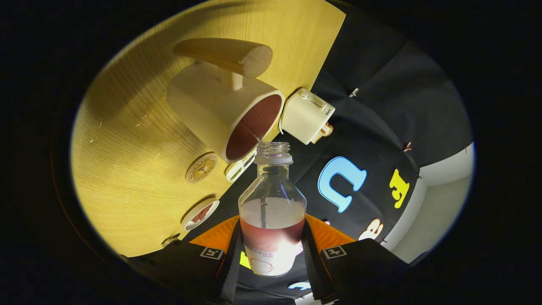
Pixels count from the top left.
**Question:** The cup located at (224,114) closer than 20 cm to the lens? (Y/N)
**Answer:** Y

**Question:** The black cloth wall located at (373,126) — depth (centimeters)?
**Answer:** around 87.0 cm

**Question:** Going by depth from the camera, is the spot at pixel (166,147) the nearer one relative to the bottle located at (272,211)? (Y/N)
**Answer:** N

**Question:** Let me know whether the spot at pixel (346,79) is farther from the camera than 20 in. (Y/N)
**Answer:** Y

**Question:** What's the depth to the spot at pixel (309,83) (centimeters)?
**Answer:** around 55.1 cm

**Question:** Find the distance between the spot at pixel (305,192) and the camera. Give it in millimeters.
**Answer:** around 706 mm

